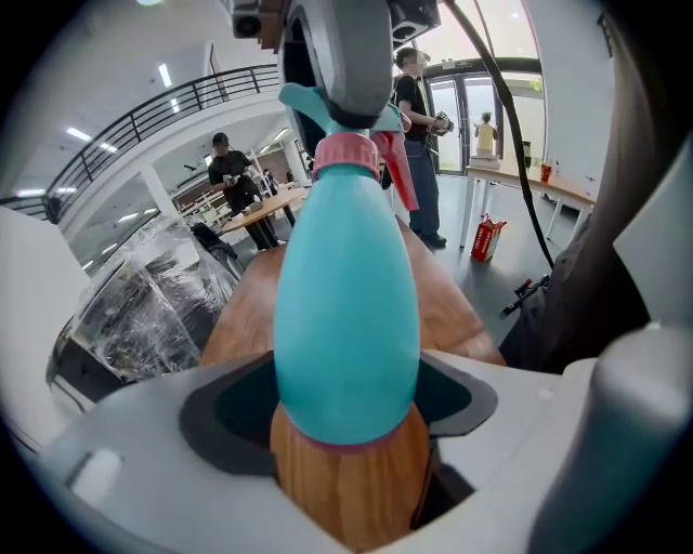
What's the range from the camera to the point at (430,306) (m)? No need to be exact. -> About 0.27 m
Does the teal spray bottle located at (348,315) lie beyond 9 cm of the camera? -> No
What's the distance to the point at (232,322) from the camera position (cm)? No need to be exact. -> About 35 cm
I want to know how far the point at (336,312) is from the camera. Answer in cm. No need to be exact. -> About 5 cm
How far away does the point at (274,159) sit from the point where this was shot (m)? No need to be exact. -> About 4.25 m
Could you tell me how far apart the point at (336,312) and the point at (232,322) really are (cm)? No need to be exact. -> About 43 cm
